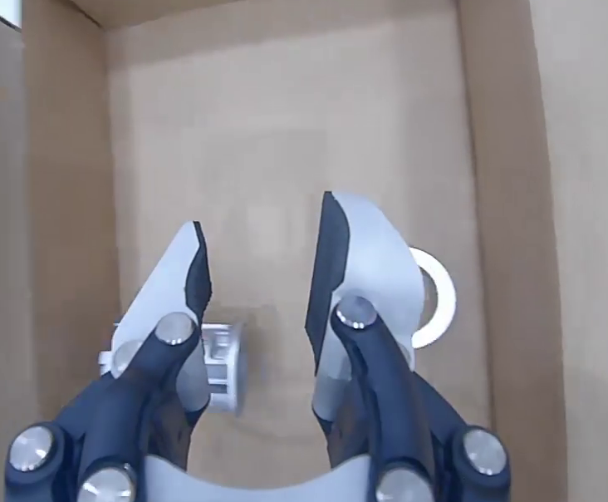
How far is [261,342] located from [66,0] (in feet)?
0.670

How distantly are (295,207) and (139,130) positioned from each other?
0.101 m

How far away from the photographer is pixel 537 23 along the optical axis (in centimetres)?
12.8

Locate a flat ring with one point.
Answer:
(443,301)

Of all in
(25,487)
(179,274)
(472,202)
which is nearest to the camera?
(25,487)

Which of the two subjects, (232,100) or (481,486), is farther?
(232,100)

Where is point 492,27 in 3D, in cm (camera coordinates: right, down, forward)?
(7.6, -8.9, 15.7)

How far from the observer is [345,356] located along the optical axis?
0.286 feet

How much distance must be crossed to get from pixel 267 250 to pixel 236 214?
26 millimetres

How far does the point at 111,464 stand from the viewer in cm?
6.4

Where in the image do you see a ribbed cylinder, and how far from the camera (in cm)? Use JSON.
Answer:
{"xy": [223, 366], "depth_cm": 18.7}

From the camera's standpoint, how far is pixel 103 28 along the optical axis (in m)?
0.210

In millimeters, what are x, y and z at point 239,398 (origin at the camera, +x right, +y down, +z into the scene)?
(-32, 71, 200)

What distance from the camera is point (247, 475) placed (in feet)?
0.749

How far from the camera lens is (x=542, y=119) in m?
0.131

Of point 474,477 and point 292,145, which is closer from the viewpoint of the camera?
point 474,477

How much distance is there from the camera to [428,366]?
0.204 meters

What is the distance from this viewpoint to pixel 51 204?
17.9cm

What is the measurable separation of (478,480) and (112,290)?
19.6 centimetres
